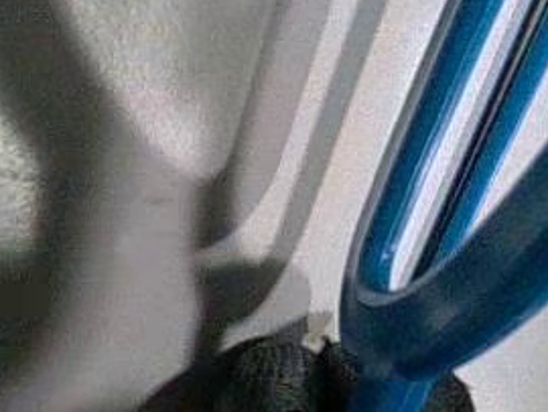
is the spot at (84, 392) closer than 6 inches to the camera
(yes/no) yes
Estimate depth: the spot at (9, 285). 2.9 inches
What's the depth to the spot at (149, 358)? 3.5 inches
